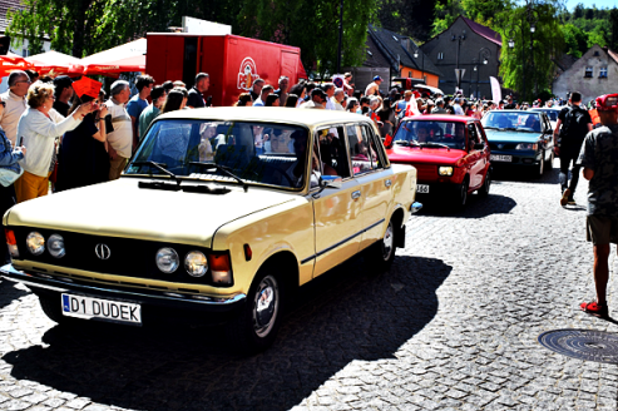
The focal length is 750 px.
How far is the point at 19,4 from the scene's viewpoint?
46681 millimetres

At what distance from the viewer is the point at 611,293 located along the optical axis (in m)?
7.51

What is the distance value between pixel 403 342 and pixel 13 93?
15.8 ft

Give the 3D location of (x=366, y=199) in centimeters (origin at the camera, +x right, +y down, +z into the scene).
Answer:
(54, -5, 701)

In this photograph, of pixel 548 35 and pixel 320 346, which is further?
pixel 548 35

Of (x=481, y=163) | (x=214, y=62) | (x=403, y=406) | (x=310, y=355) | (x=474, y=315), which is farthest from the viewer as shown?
(x=214, y=62)

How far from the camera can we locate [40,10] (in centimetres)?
3553

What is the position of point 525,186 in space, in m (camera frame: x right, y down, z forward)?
(5.09, -0.46, 17.46)

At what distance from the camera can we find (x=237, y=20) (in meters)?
30.4

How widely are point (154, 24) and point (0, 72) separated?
1209 cm

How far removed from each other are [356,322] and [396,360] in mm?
878

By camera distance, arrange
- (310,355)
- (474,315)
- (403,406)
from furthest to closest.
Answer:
1. (474,315)
2. (310,355)
3. (403,406)

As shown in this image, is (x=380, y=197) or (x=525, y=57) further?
(x=525, y=57)

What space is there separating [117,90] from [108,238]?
3872 millimetres

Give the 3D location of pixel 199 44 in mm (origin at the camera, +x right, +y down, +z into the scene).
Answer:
(-2484, -3675, 17070)

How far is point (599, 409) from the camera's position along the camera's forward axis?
15.2 feet

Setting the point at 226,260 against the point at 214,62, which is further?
the point at 214,62

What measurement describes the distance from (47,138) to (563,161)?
1025 centimetres

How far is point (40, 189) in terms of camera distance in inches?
301

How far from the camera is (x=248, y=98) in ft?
41.1

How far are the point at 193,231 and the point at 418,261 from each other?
14.8ft

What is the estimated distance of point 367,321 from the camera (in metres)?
6.25

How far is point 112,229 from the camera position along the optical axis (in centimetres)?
488
